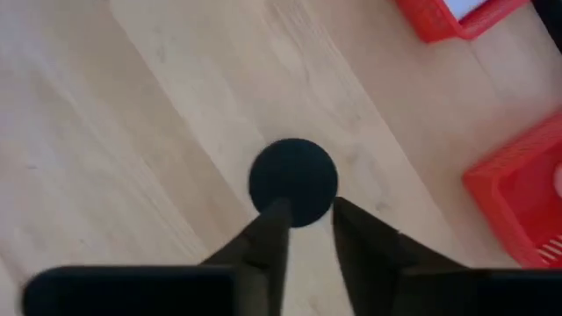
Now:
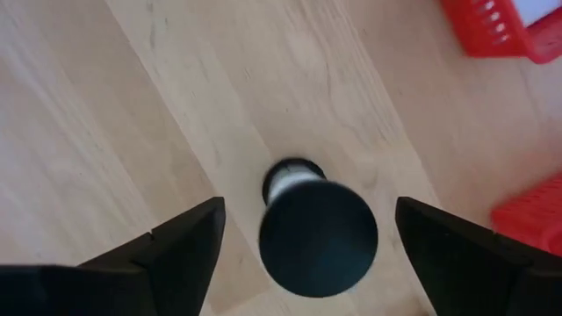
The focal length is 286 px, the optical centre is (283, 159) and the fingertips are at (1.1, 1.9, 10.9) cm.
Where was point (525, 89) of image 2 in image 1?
[480, 67]
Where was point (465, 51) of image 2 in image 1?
[421, 39]
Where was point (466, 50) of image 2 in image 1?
[421, 38]
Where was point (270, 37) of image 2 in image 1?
[256, 44]
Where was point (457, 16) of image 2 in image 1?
[406, 11]
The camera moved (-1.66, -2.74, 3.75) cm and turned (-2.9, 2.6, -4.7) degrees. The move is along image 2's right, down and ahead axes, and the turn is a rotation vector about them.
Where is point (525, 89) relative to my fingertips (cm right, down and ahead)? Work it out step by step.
In image 1: (480, 67)
Lens distortion: small
Without the rotation = (480, 67) rotated by (2.9, -2.6, 4.7) degrees = (472, 70)
Shift in x = 472 − 525 = -53 px
Pixels from centre = 472 − 283 = 189 px
Depth = (focal length × move right − pixels from centre × move ahead) ÷ shift = (286 × (-1.66) − 189 × 3.75) ÷ (-53) = (-474.76 − 708.75) ÷ (-53) = -1183.51 ÷ (-53) = 22.3 cm
Right of the camera ≈ 19.2 cm
Down from the camera ≈ -5.5 cm
Offset = (right, down, depth) − fingertips = (19.2, -5.5, 22.3) − (1.1, 1.9, 10.9) = (18.1, -7.4, 11.4) cm
If I closed now, would that point be between the fingertips? no
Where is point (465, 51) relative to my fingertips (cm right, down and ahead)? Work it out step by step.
In image 1: (421, 39)
Lens distortion: small
Without the rotation = (421, 39) rotated by (2.9, -2.6, 4.7) degrees = (418, 36)
Shift in x = 418 − 465 = -47 px
Pixels from centre = 418 − 283 = 135 px
Depth = (focal length × move right − pixels from centre × move ahead) ÷ shift = (286 × (-1.66) − 135 × 3.75) ÷ (-47) = (-474.76 − 506.25) ÷ (-47) = -981.01 ÷ (-47) = 20.9 cm
Right of the camera ≈ 13.5 cm
Down from the camera ≈ -8.0 cm
Offset = (right, down, depth) − fingertips = (13.5, -8.0, 20.9) − (1.1, 1.9, 10.9) = (12.4, -9.9, 10.0) cm
If I closed now, would that point be between the fingertips? no
